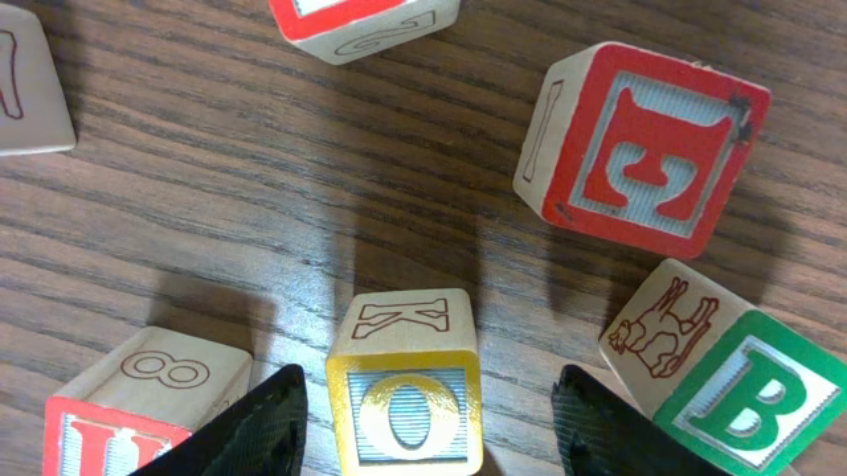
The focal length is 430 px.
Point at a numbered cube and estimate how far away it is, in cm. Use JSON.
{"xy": [404, 358], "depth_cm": 8.0}
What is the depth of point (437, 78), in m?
0.095
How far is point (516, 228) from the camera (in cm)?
10.4
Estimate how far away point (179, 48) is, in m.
0.094
